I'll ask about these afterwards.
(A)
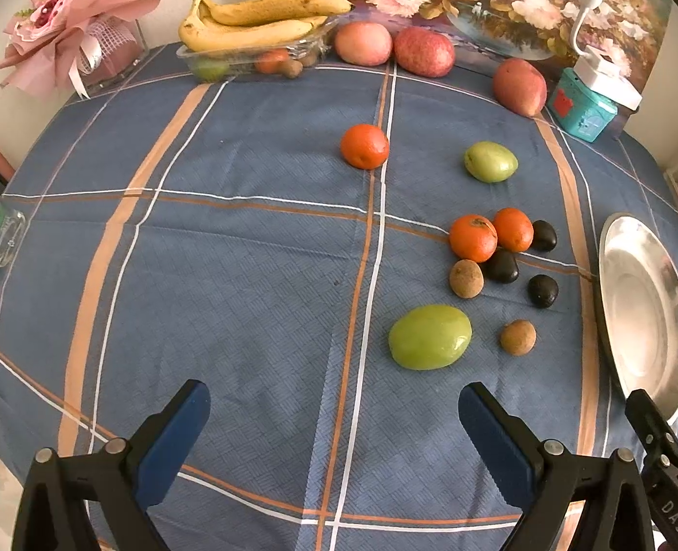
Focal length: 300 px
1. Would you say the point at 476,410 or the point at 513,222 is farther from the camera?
It's the point at 513,222.
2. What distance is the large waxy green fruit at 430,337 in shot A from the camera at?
161 millimetres, roughly.
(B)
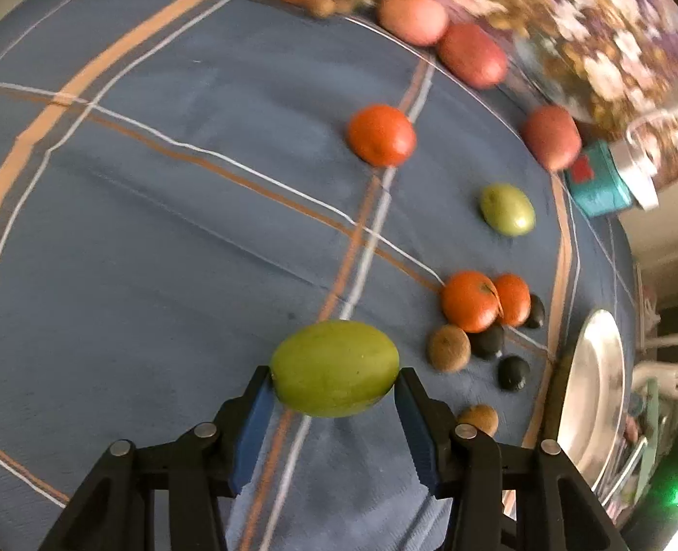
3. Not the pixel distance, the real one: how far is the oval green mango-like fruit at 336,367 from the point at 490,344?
~117 millimetres
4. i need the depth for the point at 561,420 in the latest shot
The depth is 167 millimetres.
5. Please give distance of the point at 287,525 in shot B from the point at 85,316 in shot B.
Looks like 145 millimetres.
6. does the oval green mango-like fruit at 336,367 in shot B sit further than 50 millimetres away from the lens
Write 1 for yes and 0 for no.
1
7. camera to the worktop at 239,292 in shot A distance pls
Approximately 198 millimetres.
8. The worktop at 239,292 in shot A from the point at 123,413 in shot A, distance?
It comes to 131 millimetres.
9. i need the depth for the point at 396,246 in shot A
Roughly 215 millimetres from the viewpoint.
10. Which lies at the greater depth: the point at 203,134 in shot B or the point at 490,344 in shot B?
Probably the point at 490,344 in shot B.
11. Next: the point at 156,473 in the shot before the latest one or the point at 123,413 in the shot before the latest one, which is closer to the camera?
It looks like the point at 156,473 in the shot before the latest one is nearer.
